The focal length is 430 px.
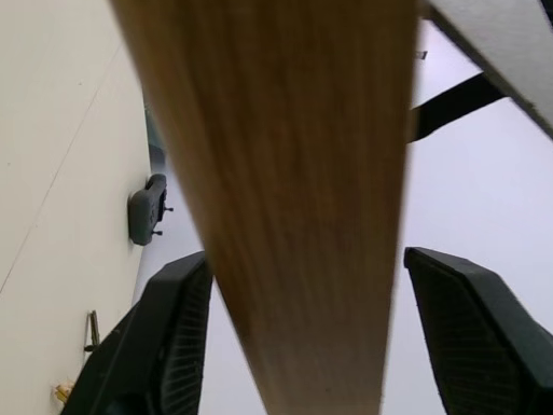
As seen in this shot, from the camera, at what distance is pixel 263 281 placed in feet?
0.254

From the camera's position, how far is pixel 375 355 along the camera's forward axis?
95 millimetres

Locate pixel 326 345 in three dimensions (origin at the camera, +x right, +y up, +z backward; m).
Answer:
(0.011, -0.030, -0.092)

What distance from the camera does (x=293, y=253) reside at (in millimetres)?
72

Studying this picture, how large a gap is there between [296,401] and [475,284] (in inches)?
2.26

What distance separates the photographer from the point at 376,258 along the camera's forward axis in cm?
7.3

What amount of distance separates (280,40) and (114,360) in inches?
1.99

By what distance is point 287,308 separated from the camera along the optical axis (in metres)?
0.083

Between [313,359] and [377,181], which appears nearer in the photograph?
[377,181]

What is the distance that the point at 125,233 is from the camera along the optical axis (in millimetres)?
617

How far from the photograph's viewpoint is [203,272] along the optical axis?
89mm

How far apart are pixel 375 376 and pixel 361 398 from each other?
11 mm

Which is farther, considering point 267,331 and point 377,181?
point 267,331

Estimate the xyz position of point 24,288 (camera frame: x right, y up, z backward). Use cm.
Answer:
(-19.9, -6.4, -32.7)

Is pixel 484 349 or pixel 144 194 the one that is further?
pixel 144 194

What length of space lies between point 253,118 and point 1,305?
1.027ft

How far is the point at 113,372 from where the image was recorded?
0.060 m

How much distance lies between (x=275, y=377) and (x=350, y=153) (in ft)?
0.208

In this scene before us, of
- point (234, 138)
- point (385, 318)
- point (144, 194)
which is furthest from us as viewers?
point (144, 194)

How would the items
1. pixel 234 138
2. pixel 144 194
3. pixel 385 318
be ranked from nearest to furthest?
pixel 234 138 → pixel 385 318 → pixel 144 194

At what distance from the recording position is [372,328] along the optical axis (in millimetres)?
88

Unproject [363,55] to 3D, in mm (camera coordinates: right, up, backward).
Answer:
(11, 18, -52)
